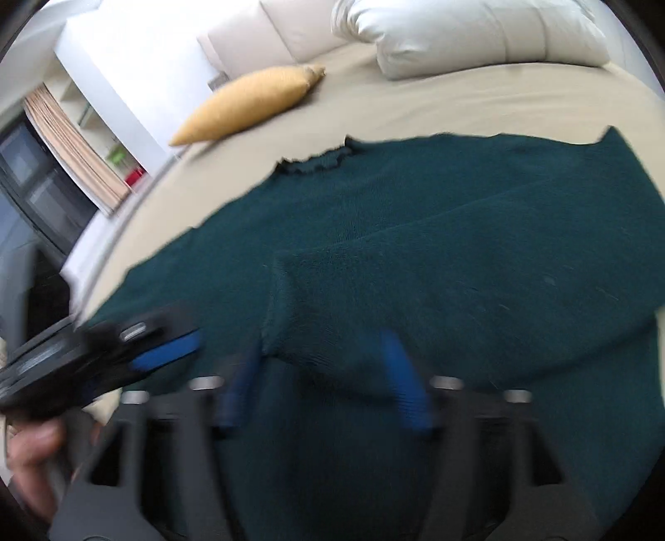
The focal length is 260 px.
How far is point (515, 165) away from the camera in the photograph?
6.84 inches

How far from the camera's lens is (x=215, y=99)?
56.4 centimetres

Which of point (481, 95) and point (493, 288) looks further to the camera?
point (481, 95)

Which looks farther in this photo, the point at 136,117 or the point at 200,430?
the point at 136,117

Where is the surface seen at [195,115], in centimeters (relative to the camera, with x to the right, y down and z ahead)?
(-38.7, -47.5, 57.6)

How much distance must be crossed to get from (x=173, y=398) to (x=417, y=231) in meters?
0.181

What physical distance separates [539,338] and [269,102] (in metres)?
0.654

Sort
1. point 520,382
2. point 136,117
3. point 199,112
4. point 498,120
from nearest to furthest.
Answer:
point 520,382 < point 498,120 < point 199,112 < point 136,117

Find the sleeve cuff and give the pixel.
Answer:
(299, 325)

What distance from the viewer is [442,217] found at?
180mm

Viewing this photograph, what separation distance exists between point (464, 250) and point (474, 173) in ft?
0.296

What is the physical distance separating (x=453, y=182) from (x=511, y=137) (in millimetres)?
99

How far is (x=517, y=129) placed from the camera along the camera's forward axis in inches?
8.11

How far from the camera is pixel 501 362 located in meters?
0.110

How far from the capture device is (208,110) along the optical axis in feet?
1.835

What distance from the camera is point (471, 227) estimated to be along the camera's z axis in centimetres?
16.4

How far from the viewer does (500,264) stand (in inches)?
5.51

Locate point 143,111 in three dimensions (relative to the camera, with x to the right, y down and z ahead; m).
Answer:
(-1.452, -1.304, 1.332)

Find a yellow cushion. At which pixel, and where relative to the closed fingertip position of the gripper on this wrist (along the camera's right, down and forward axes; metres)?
(249, 104), offset (-0.193, -0.461, 0.382)
